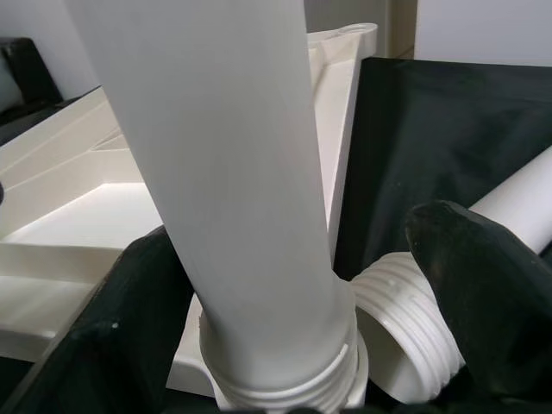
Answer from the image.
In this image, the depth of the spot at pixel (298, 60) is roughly 6.1 centimetres.
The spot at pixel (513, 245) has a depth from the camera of 6.7 centimetres.
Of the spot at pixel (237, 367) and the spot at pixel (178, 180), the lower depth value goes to the spot at pixel (178, 180).
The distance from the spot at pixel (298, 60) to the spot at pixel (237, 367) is 6.9 centimetres.
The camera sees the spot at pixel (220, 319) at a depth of 7.6 centimetres.
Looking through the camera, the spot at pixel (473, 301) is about 7.1 centimetres away.
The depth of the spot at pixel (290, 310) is 7.1 centimetres.
